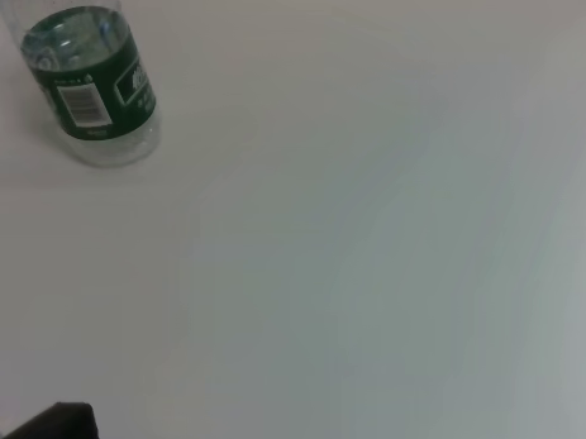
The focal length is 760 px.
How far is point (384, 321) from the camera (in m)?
0.378
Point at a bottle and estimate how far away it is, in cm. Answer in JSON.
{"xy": [66, 22], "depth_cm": 38.5}
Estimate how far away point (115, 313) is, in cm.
38.6
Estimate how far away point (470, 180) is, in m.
0.436
